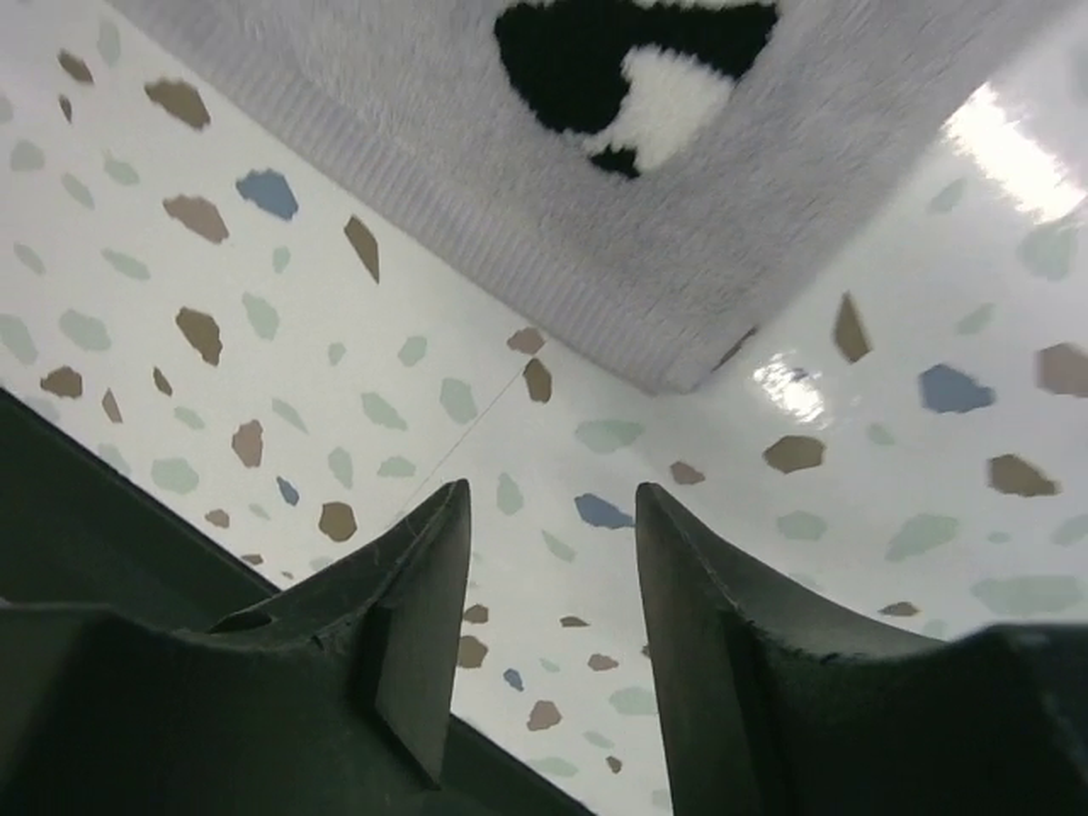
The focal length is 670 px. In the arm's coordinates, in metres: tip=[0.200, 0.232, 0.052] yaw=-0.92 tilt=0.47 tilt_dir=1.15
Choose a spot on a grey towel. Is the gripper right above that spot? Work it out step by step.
Grey towel: pixel (651, 272)
Spot straight below the gripper: (594, 403)
Gap right in the picture ≈ 0.014 m
Gap up in the picture ≈ 0.040 m
Picture right, in the arm's axes = (cos(yaw), sin(yaw)) = (cos(-0.92), sin(-0.92)) = (0.606, -0.796)
Picture up, in the arm's axes = (-sin(yaw), cos(yaw)) = (0.796, 0.606)
Move = gap right · picture right + gap up · picture up = 0.014 · (0.606, -0.796) + 0.040 · (0.796, 0.606) = (0.040, 0.013) m
Target = tip + move = (0.200, 0.232) + (0.040, 0.013) = (0.240, 0.245) m
Distance to move = √(0.040² + 0.013²) = 0.042 m
Lined up (within 0.02 m)? 0.042 ≥ 0.02, so no
